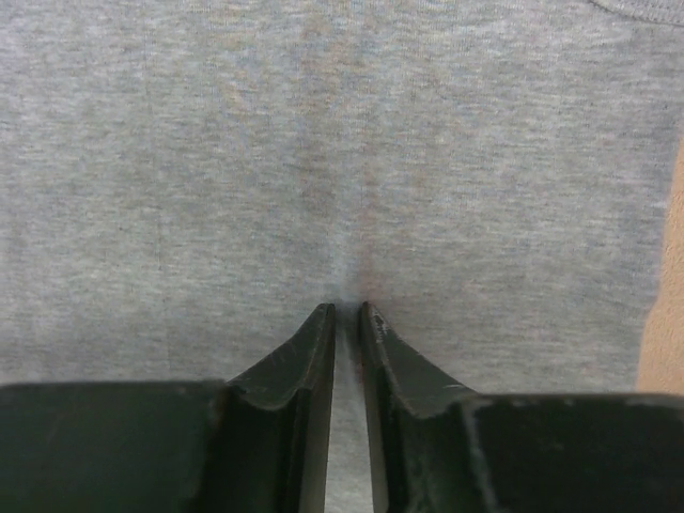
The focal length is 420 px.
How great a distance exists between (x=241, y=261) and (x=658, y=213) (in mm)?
142

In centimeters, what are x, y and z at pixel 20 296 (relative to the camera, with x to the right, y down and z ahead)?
(-13.1, 1.3, 16.5)

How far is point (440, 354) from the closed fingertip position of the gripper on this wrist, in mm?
37

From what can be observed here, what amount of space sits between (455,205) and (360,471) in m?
0.109

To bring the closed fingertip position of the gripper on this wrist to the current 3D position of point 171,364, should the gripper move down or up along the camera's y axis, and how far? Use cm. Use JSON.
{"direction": "down", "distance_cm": 2.2}

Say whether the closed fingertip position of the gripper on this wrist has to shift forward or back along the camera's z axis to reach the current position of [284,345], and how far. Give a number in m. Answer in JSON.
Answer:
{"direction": "back", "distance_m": 0.047}

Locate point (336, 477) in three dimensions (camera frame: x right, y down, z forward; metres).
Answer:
(-0.006, 0.085, 0.166)

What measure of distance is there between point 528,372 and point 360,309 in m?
0.065

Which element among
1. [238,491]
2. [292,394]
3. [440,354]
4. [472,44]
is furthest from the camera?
[440,354]

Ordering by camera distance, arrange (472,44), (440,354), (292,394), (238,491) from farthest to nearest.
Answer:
(440,354) → (472,44) → (292,394) → (238,491)

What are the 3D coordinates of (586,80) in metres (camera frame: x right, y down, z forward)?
(0.073, -0.057, 0.129)

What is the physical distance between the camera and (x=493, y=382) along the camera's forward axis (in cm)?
15.1

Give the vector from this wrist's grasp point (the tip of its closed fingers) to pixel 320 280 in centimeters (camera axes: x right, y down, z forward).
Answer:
(-0.9, -1.2, 0.1)

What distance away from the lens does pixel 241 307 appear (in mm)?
156

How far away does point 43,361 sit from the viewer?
170 mm

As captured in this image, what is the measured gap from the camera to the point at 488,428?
0.032 meters

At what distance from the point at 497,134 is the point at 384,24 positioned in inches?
1.96

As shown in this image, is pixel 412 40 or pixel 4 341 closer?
pixel 412 40

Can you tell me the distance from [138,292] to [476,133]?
0.135m

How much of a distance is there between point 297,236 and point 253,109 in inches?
1.77

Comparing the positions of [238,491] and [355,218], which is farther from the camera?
[355,218]

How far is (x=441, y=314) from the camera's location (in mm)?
149

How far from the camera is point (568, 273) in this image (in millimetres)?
141

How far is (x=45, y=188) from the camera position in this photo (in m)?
0.155

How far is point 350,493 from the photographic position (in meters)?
0.167

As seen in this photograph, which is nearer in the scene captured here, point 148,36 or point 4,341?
point 148,36

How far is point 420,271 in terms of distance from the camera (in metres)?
0.146
